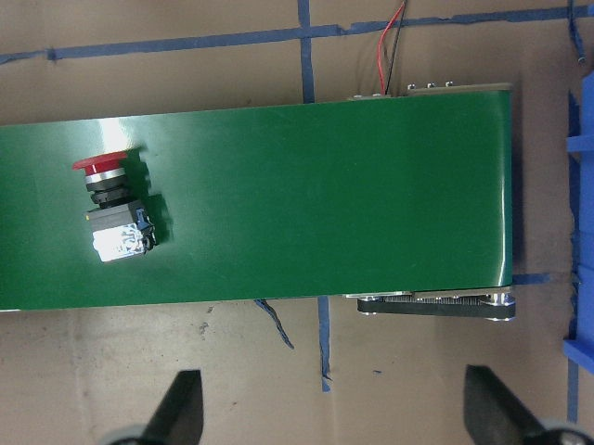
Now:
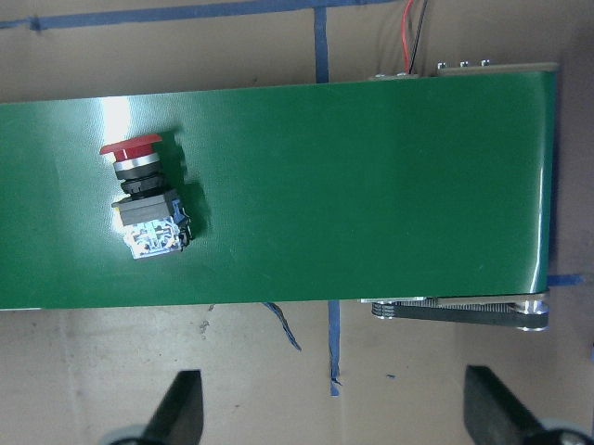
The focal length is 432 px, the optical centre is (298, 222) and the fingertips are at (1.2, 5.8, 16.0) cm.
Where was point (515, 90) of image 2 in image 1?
[476, 107]
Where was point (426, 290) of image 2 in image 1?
[404, 285]
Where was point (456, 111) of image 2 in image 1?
[424, 126]
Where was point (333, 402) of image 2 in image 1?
[325, 398]
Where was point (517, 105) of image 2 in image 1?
[478, 120]
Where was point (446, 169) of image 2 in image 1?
[416, 176]
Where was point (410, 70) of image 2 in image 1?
[386, 91]
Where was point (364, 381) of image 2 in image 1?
[353, 377]
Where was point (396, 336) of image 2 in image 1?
[382, 332]
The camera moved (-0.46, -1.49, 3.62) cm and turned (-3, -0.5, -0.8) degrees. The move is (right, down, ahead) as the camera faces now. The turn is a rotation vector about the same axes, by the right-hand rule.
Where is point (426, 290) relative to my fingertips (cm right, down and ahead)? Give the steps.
Same point in image 1: (404, 285)
Lens distortion: small
Corrected for the turn = (404, 285) rotated by (3, 0.5, 0.8) degrees = (407, 264)
Disparity in y = 264 − 290 = -26 px
Pixels from centre = 264 − 222 = 42 px
Depth = (focal length × move down − pixels from centre × move ahead) / disparity = (432 × (-1.49) − 42 × 3.62) / (-26) = (-643.68 − 152.04) / (-26) = -795.72 / (-26) = 30.6 cm
Right of the camera = (x − centre x) × depth / focal length = (426 − 298) × 30.6 / 432 = 9.1 cm
Down from the camera = (y − centre y) × depth / focal length = (290 − 222) × 30.6 / 432 = 4.8 cm
From the fingertips = (right, down, depth) − fingertips = (9.1, 4.8, 30.6) − (1.2, 5.8, 16.0) = (7.9, -1.0, 14.6) cm
Between the fingers? no
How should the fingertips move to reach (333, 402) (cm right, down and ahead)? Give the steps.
Same point in image 1: (325, 398)
Lens distortion: small
Corrected for the turn = (325, 398) rotated by (3, 0.5, 0.8) degrees = (326, 373)
Disparity in y = 373 − 402 = -29 px
Pixels from centre = 373 − 222 = 151 px
Depth = (focal length × move down − pixels from centre × move ahead) / disparity = (432 × (-1.49) − 151 × 3.62) / (-29) = (-643.68 − 546.62) / (-29) = -1190.3 / (-29) = 41.0 cm
Right of the camera = (x − centre x) × depth / focal length = (333 − 298) × 41.0 / 432 = 3.3 cm
Down from the camera = (y − centre y) × depth / focal length = (402 − 222) × 41.0 / 432 = 17.1 cm
From the fingertips = (right, down, depth) − fingertips = (3.3, 17.1, 41.0) − (1.2, 5.8, 16.0) = (2.1, 11.3, 25.0) cm
Between the fingers? no
